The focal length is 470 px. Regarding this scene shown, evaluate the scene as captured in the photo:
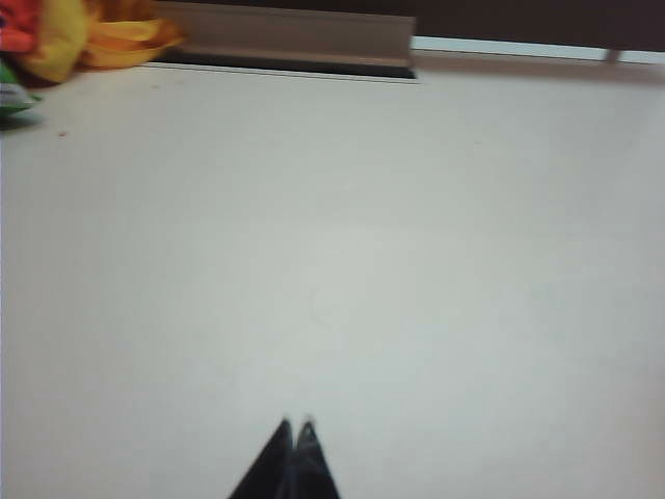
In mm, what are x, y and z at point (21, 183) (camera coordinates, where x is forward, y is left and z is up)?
(381, 257, 54)

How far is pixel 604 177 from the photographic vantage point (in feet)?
1.43

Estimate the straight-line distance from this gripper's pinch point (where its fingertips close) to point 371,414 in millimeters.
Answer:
145

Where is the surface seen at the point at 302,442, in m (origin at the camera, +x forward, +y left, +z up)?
(0.219, 0.018, -0.089)

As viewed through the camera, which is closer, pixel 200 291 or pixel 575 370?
pixel 575 370

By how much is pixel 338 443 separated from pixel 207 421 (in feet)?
0.21

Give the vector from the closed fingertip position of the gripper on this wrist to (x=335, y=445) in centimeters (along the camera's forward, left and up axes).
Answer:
(12.3, -0.6, -5.2)

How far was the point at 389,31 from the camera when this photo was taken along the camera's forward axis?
0.68 metres

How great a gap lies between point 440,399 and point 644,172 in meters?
0.35

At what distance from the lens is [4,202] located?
0.36 metres

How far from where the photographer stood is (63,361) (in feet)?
0.81

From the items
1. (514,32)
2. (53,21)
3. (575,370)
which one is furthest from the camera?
(514,32)

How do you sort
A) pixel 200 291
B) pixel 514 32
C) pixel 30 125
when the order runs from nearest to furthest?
pixel 200 291
pixel 30 125
pixel 514 32

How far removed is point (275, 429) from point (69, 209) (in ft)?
0.81

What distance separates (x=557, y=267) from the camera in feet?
1.08

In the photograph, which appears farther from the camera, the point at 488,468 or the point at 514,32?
the point at 514,32

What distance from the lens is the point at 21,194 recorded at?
367mm

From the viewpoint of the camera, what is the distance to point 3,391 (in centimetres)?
23.2

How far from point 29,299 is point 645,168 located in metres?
0.52

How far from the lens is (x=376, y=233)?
350 mm

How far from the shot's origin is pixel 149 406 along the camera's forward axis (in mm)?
229

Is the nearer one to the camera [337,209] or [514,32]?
[337,209]

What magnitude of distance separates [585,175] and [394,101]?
0.23m

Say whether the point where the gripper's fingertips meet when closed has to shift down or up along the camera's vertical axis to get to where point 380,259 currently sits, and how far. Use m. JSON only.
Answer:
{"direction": "up", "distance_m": 0.032}

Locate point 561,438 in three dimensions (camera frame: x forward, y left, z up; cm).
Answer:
(22.7, -10.5, -8.9)

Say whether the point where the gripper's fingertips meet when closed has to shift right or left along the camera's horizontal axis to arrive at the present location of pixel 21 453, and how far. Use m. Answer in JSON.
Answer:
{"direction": "left", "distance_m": 0.132}

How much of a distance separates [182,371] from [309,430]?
74mm
